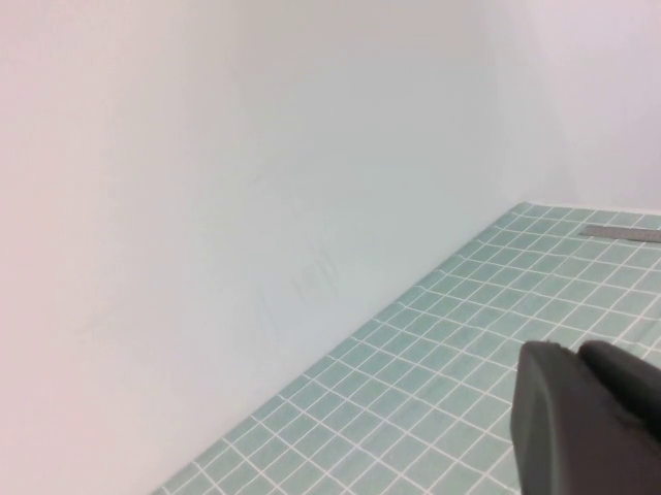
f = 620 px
### Find the distance between the spot at (425,196) and the camera.
Approximately 97.8 centimetres.

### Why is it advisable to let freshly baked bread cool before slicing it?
Cooling allows the crumb to set, so the bread slices cleanly without becoming gummy.

### Quick one: depth of the spot at (291,61)?
I'd estimate 79.7 centimetres.

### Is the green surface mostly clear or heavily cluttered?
The green surface is mostly clear.

### How far back from the lens is the white wall located at (206,205)?
Approximately 76.2 centimetres.

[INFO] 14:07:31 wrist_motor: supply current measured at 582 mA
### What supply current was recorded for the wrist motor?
582 mA

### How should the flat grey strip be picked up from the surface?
Grip it gently by its long edges.

### Find the depth of the thin grey strip located at (620,232).
About 92.3 centimetres from the camera.

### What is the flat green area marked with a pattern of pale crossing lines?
It appears to be a flat work surface or mat with a grid pattern.

